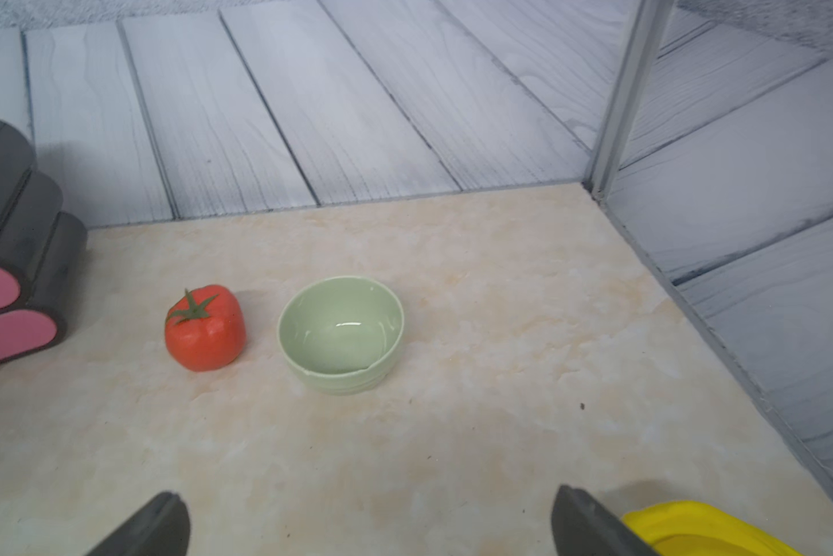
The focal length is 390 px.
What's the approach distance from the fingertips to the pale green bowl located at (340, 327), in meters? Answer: 0.257
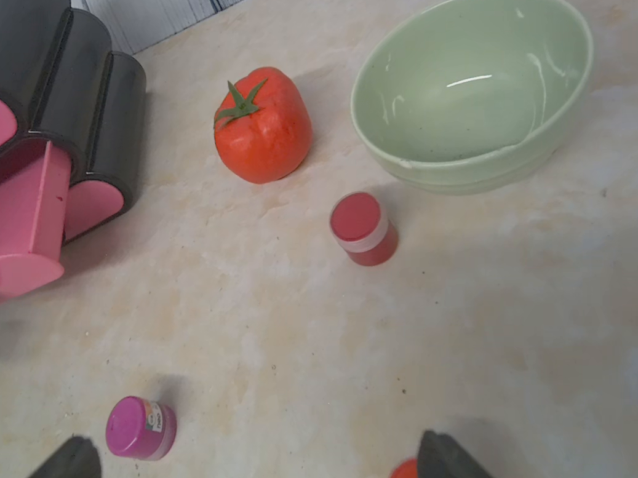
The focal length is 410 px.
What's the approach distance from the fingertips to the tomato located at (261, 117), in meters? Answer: 0.218
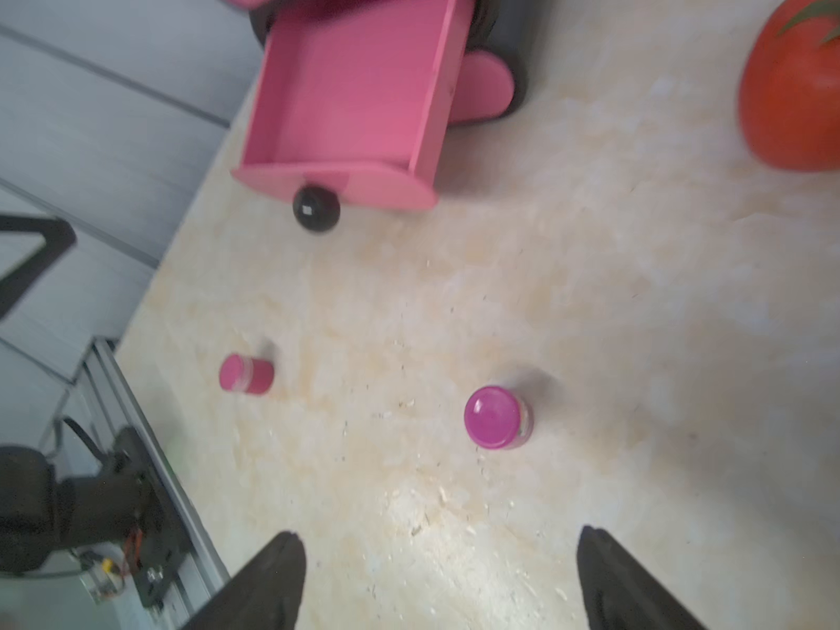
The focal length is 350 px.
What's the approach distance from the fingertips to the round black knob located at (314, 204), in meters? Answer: 0.175
